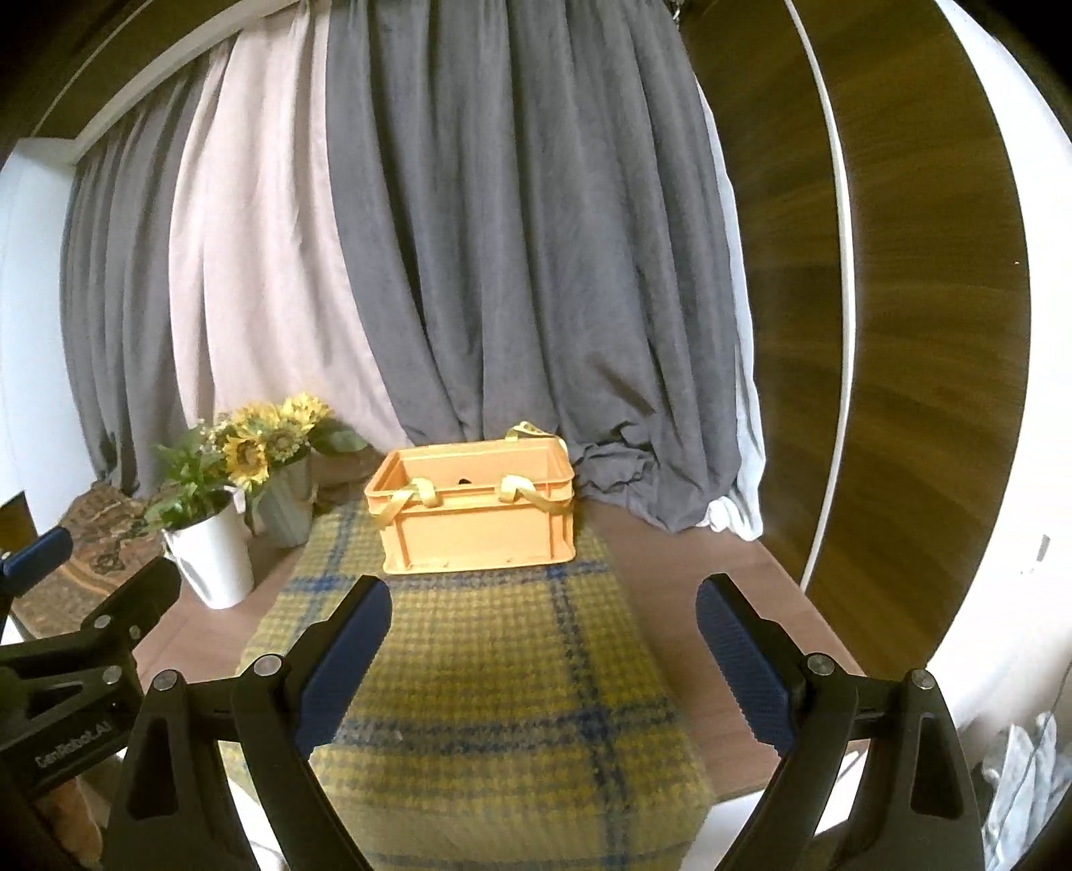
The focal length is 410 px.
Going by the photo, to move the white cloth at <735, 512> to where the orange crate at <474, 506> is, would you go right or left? Left.
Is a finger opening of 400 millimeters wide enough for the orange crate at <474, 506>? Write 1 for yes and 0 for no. 1
